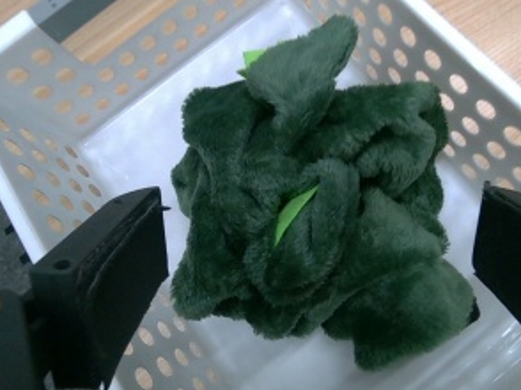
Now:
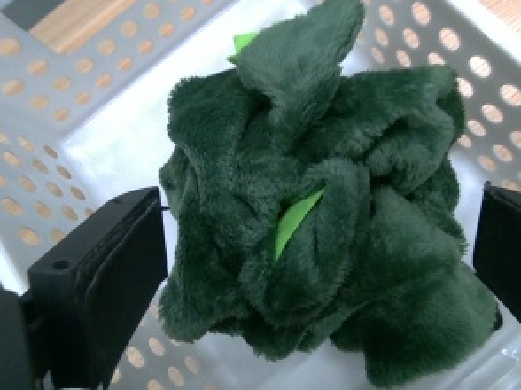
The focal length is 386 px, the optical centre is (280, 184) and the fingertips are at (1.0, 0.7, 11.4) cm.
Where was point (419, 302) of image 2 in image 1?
[402, 290]
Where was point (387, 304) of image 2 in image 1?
[373, 293]
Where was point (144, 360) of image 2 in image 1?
[154, 340]
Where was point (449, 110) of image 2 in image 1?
[432, 122]
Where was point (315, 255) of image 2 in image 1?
[309, 241]
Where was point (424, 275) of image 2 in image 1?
[406, 266]
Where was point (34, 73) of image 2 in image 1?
[62, 80]
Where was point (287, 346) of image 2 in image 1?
[284, 326]
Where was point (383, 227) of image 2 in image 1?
[371, 222]
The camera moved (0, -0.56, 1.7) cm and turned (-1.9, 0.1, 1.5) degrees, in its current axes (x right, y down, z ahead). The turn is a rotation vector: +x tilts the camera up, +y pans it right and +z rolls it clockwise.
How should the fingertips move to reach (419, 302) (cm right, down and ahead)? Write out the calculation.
Match in image 1: (402, 290)
Lens distortion: small
With the camera's turn undone = (402, 290) rotated by (1.9, -0.1, -1.5) degrees = (403, 273)
Disparity in y = 273 - 302 = -29 px
Pixels from centre = 273 - 184 = 89 px
Depth = (focal length · move down - pixels from centre · move ahead) / disparity = (386 · (-0.56) - 89 · 1.7) / (-29) = (-216.16 - 151.3) / (-29) = -367.46 / (-29) = 12.7 cm
Right of the camera = (x - centre x) · depth / focal length = (419 - 280) · 12.7 / 386 = 4.6 cm
Down from the camera = (y - centre y) · depth / focal length = (302 - 184) · 12.7 / 386 = 3.9 cm
Offset = (right, down, depth) - fingertips = (4.6, 3.9, 12.7) - (1.0, 0.7, 11.4) = (3.6, 3.2, 1.3) cm
Between the fingers? no
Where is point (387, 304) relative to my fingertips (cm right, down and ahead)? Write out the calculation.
Match in image 1: (373, 293)
Lens distortion: small
With the camera's turn undone = (373, 293) rotated by (1.9, -0.1, -1.5) degrees = (374, 277)
Disparity in y = 277 - 304 = -27 px
Pixels from centre = 277 - 184 = 93 px
Depth = (focal length · move down - pixels from centre · move ahead) / disparity = (386 · (-0.56) - 93 · 1.7) / (-27) = (-216.16 - 158.1) / (-27) = -374.26 / (-27) = 13.9 cm
Right of the camera = (x - centre x) · depth / focal length = (387 - 280) · 13.9 / 386 = 3.9 cm
Down from the camera = (y - centre y) · depth / focal length = (304 - 184) · 13.9 / 386 = 4.3 cm
Offset = (right, down, depth) - fingertips = (3.9, 4.3, 13.9) - (1.0, 0.7, 11.4) = (2.9, 3.6, 2.5) cm
Between the fingers? no
